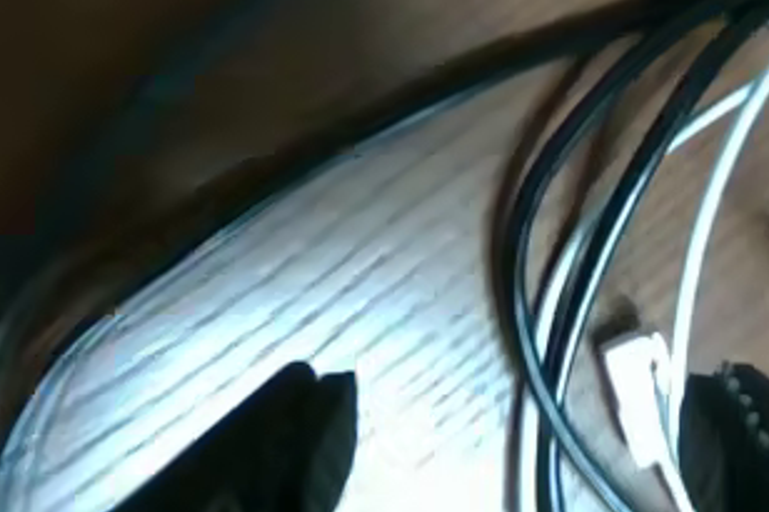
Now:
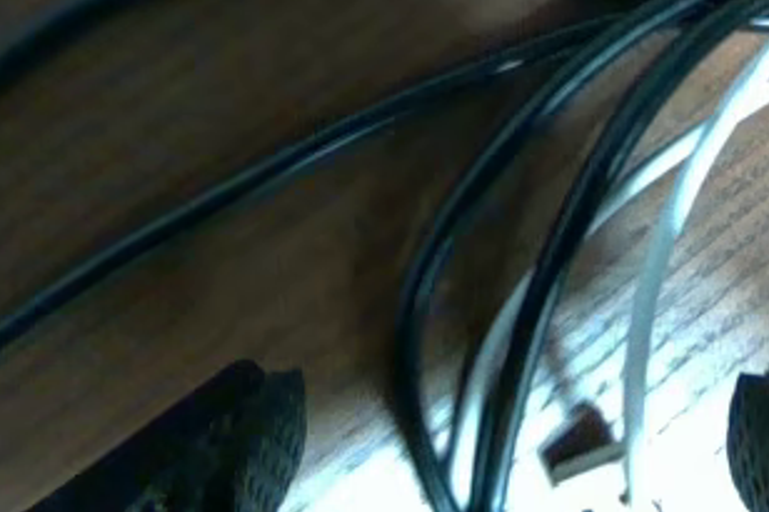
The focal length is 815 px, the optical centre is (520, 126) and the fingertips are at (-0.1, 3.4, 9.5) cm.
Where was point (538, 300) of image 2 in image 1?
[609, 224]
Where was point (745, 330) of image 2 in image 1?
[733, 248]
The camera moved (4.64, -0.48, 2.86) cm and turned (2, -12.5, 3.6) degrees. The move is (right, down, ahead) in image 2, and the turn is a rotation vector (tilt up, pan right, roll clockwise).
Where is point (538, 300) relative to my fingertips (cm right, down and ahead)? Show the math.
Match in image 1: (609, 224)
Lens distortion: small
Without the rotation = (609, 224) rotated by (-2, 12.5, -3.6) degrees = (805, 247)
Disparity in x = 805 - 538 = 267 px
Pixels from centre = 805 - 520 = 285 px
Depth = (focal length · move right - pixels from centre · move ahead) / disparity = (815 · 4.64 - 285 · 2.86) / 267 = (3781.6 - 815.1) / 267 = 2966.5 / 267 = 11.1 cm
Right of the camera = (x - centre x) · depth / focal length = (538 - 520) · 11.1 / 815 = 0.2 cm
Down from the camera = (y - centre y) · depth / focal length = (300 - 126) · 11.1 / 815 = 2.4 cm
From the fingertips = (right, down, depth) - fingertips = (0.2, 2.4, 11.1) - (-0.1, 3.4, 9.5) = (0.3, -1.0, 1.6) cm
If I closed now, would that point be between the fingertips? no
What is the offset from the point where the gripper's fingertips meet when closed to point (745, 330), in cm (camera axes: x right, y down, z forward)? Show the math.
Match in image 1: (733, 248)
Lens distortion: small
Without the rotation = (733, 248) rotated by (-2, 12.5, -3.6) degrees = (949, 269)
Disparity in x = 949 - 745 = 204 px
Pixels from centre = 949 - 520 = 429 px
Depth = (focal length · move right - pixels from centre · move ahead) / disparity = (815 · 4.64 - 429 · 2.86) / 204 = (3781.6 - 1226.94) / 204 = 2554.66 / 204 = 12.5 cm
Right of the camera = (x - centre x) · depth / focal length = (745 - 520) · 12.5 / 815 = 3.5 cm
Down from the camera = (y - centre y) · depth / focal length = (330 - 126) · 12.5 / 815 = 3.1 cm
From the fingertips = (right, down, depth) - fingertips = (3.5, 3.1, 12.5) - (-0.1, 3.4, 9.5) = (3.6, -0.3, 3.0) cm
If I closed now, would that point be between the fingertips? no
